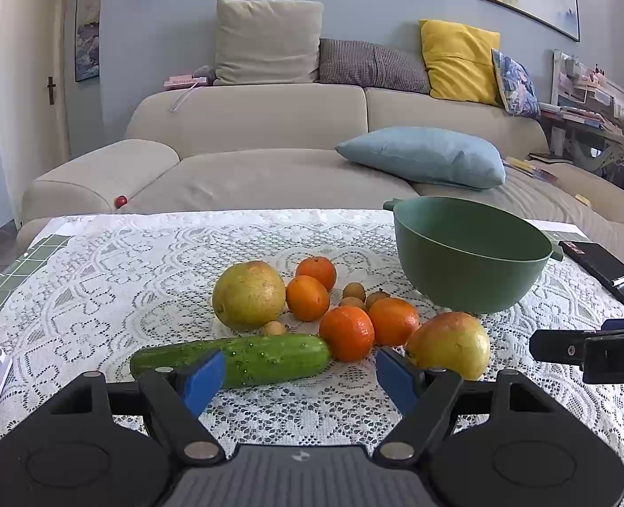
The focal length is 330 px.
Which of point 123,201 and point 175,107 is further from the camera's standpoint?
point 175,107

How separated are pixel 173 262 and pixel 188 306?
0.107 metres

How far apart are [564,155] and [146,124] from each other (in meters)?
1.997

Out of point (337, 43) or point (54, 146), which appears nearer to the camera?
point (337, 43)

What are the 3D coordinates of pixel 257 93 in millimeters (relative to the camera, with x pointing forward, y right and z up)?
(1199, -210, 637)

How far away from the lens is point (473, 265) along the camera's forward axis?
273mm

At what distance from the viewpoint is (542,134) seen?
4.300 feet

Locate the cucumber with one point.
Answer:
[231, 360]

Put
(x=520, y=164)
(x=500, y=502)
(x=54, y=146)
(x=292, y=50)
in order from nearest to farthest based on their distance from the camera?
(x=500, y=502) < (x=520, y=164) < (x=292, y=50) < (x=54, y=146)

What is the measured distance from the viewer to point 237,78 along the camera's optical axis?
3.961 feet

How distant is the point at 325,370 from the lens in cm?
25.7

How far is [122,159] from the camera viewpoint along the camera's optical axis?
2.811ft

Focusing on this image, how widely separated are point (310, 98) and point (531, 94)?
1.101 m

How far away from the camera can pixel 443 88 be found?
124.5 cm

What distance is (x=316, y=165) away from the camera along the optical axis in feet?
2.804

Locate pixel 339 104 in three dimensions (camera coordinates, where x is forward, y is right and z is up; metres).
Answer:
(1.229, 0.111, 0.593)

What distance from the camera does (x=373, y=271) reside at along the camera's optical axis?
408 millimetres

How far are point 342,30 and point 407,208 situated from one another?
1.263 metres
